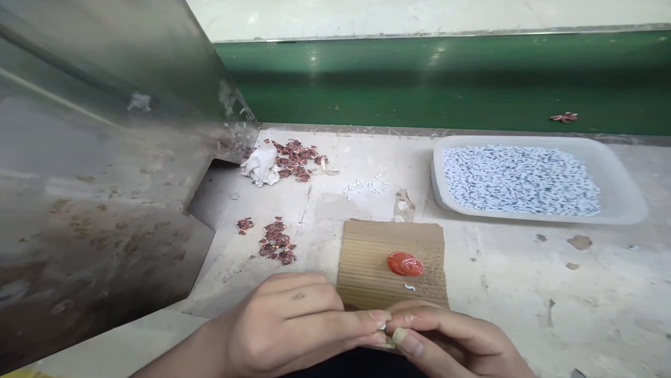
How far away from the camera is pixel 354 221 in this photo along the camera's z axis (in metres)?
0.277

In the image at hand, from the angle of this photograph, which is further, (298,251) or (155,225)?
(298,251)

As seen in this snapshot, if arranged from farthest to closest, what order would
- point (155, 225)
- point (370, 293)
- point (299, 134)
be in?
point (299, 134), point (370, 293), point (155, 225)

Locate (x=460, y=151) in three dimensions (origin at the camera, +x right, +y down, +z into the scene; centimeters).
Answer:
(18.4, -7.5, 29.8)

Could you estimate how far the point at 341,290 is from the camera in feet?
0.781

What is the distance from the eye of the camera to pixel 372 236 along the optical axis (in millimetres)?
270

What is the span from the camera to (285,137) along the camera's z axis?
343mm

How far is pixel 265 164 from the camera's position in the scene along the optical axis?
0.902 feet

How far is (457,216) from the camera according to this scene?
29.5 centimetres

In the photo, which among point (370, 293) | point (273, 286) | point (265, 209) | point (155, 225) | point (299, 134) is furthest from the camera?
point (299, 134)

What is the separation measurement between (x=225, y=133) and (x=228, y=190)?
12.6 centimetres

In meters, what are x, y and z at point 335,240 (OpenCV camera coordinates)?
(-0.001, 0.103, 0.267)

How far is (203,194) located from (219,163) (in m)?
0.082

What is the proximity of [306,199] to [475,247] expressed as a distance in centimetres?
25.8

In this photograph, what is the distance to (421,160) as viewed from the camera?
0.333 metres

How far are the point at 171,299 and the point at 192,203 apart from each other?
182mm

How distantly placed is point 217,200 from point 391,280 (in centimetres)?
31.4

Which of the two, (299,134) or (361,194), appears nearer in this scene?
(361,194)

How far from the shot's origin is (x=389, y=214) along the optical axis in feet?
0.952

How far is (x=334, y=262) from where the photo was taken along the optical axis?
25.4cm

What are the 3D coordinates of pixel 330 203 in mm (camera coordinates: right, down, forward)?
(-10, 31, 294)

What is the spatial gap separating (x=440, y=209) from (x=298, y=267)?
0.803 ft

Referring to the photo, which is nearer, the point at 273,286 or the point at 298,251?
the point at 273,286
